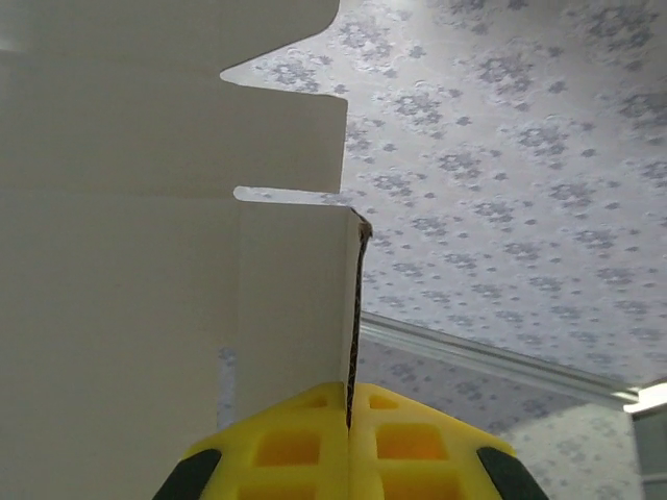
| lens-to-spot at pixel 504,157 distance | 439 mm |
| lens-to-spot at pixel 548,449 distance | 743 mm |
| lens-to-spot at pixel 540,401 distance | 779 mm |
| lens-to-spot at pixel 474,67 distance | 367 mm |
